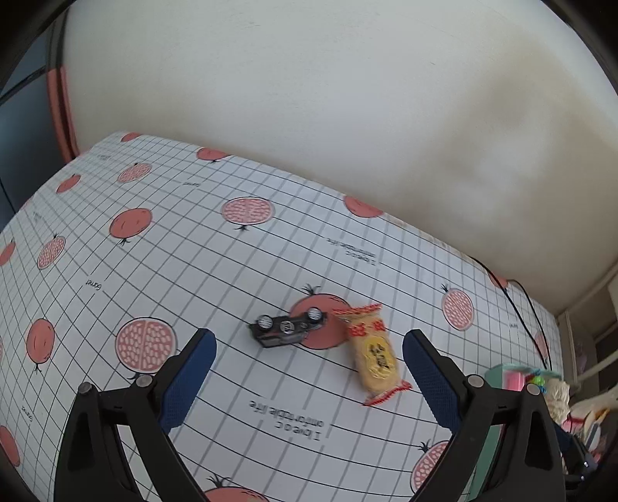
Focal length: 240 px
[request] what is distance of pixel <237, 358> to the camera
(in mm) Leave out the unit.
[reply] 201
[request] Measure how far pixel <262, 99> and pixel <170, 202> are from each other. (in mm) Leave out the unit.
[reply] 258
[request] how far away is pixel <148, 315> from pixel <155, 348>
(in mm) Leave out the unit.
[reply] 37
